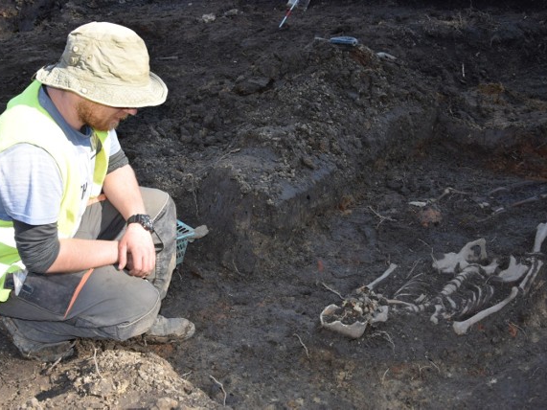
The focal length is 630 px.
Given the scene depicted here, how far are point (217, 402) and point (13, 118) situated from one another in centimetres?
161

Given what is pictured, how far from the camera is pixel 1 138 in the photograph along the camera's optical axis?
2576 millimetres

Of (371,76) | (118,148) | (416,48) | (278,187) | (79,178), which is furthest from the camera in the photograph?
(416,48)

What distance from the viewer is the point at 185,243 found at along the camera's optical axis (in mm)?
4144

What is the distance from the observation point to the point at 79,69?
8.76ft

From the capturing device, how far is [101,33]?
8.81 ft

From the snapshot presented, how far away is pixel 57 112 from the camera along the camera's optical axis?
279cm

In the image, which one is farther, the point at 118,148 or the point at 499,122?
the point at 499,122

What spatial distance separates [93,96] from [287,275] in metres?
2.06

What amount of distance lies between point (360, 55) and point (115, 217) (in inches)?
123

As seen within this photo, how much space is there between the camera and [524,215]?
4.81 m

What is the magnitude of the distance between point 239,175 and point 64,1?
688 centimetres

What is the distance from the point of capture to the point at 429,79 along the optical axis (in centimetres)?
624

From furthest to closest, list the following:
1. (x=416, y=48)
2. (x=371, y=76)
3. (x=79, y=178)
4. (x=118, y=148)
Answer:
(x=416, y=48) > (x=371, y=76) > (x=118, y=148) > (x=79, y=178)

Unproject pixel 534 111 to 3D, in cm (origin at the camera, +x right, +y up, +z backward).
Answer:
(249, 89, -606)

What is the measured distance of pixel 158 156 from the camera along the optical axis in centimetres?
503

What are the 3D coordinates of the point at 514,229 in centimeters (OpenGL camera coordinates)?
(177, -18, -464)

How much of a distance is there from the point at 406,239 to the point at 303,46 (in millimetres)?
2639

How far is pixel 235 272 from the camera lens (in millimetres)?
4242

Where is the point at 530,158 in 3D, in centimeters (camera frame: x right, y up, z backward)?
(225, 41, -556)

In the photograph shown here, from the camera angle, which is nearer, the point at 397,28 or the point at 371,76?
the point at 371,76

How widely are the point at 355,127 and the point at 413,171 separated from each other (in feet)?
2.26
